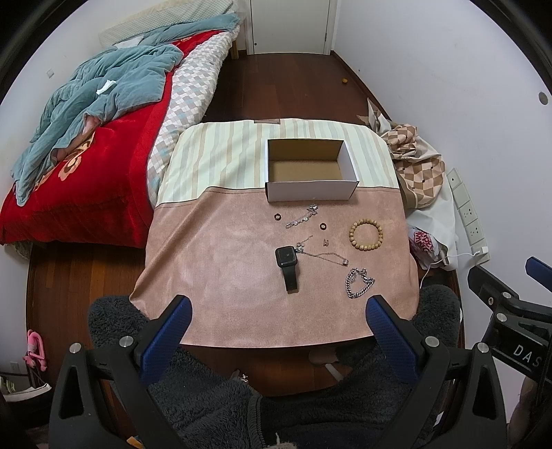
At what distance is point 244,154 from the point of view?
471 millimetres

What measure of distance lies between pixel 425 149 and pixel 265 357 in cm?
114.5

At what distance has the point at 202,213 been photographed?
1.358 feet

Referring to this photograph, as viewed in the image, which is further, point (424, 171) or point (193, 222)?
point (424, 171)

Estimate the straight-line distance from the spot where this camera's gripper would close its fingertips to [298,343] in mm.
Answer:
259

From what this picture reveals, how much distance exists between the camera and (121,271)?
816 mm

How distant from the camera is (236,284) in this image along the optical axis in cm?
37.4

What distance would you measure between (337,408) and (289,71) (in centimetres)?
214.3

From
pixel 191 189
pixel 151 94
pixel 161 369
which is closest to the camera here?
pixel 161 369

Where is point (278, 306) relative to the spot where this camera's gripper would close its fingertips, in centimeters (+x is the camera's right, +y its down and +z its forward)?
(0.2, 9.2, 23.0)

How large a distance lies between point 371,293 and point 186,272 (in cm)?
35.8

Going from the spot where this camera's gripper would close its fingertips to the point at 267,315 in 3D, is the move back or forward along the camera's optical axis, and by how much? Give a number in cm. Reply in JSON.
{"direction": "forward", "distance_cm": 22.3}

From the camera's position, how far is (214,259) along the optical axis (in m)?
0.391

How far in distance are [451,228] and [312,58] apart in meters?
2.119

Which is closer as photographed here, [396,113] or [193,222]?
[193,222]

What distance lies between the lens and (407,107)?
36.17 inches

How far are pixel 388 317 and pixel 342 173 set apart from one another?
425mm

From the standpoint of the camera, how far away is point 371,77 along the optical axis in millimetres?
1183

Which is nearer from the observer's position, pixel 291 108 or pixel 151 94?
pixel 151 94

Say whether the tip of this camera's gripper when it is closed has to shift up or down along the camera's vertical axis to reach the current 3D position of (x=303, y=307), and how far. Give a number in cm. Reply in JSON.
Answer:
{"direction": "down", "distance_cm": 9.5}

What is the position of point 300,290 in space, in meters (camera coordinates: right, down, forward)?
(0.041, 0.101, 0.371)

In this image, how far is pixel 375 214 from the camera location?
0.431m

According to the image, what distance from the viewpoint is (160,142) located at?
476 millimetres

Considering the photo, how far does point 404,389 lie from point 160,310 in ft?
1.540

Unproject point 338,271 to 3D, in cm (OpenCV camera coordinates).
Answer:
(11.5, 7.0, 38.4)

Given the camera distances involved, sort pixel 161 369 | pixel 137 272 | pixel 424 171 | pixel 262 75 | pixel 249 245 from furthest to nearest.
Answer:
pixel 262 75 > pixel 137 272 > pixel 424 171 > pixel 249 245 > pixel 161 369

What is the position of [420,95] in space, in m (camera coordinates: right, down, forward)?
(0.775, -0.754, 0.764)
